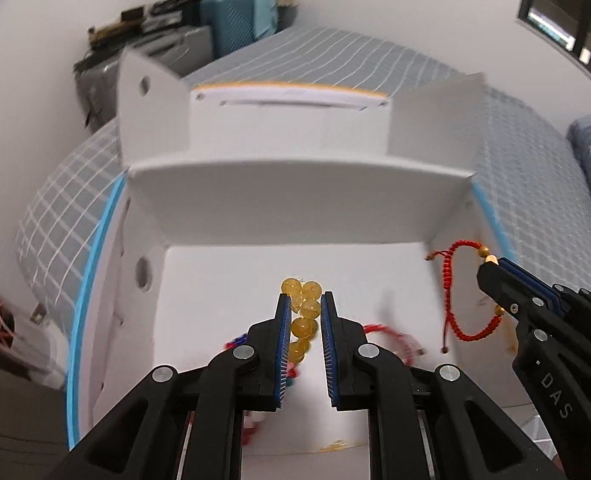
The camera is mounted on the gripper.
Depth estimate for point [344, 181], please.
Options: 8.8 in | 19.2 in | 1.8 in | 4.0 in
8.8 in

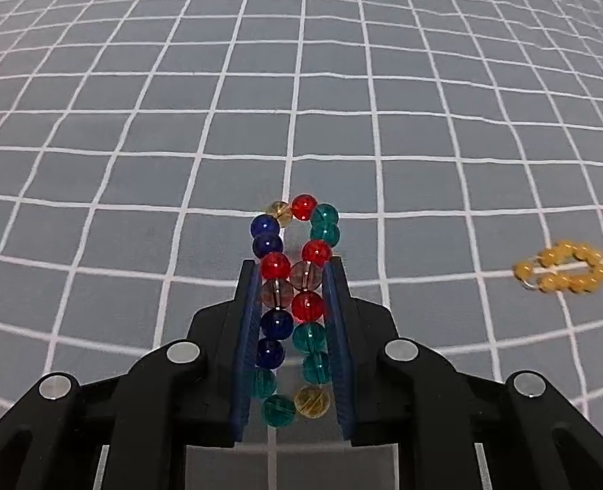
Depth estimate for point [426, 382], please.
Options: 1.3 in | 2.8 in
2.8 in

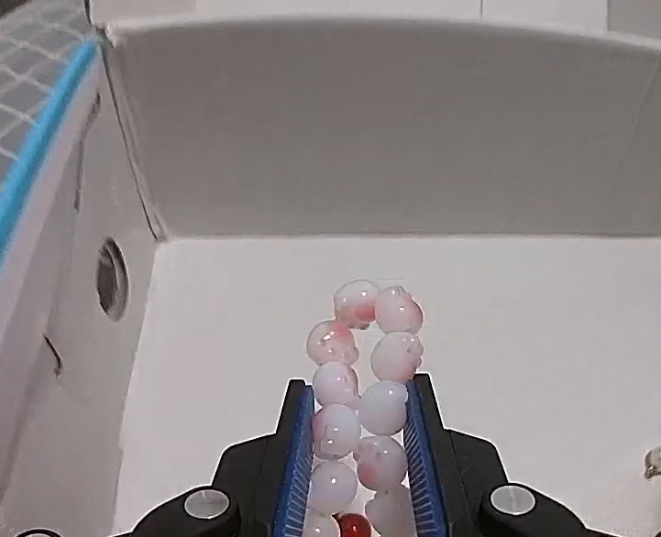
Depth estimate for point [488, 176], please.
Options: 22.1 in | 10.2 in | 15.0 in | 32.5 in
10.2 in

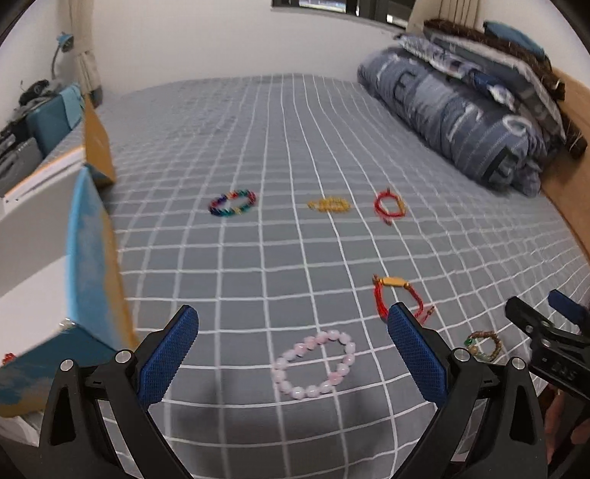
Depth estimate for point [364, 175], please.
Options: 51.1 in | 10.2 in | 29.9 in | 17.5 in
17.5 in

